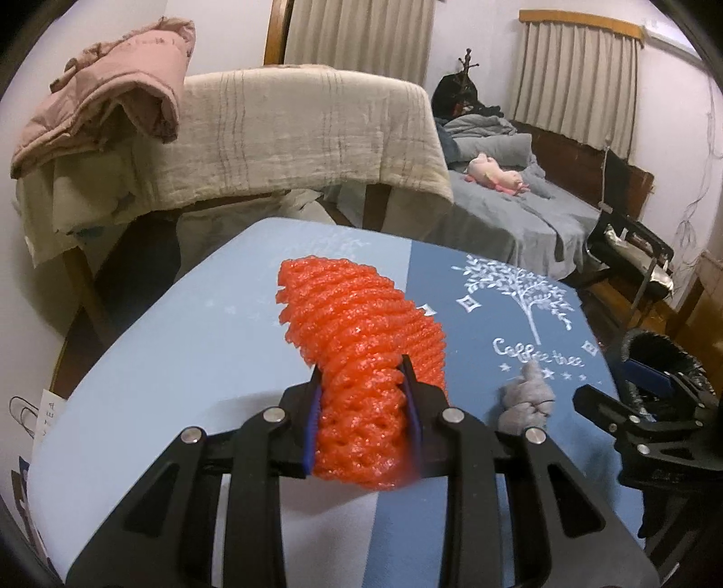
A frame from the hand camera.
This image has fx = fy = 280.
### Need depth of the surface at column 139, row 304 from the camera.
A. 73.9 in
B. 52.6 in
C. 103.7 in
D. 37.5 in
D

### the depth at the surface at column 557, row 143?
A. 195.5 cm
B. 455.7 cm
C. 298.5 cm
A

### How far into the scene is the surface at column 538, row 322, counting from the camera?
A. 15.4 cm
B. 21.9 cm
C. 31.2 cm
C

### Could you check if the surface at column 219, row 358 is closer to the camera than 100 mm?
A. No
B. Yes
A

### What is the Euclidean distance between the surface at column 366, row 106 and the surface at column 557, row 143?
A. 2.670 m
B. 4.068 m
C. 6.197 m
A

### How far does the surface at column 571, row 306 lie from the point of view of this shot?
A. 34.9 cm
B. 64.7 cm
A

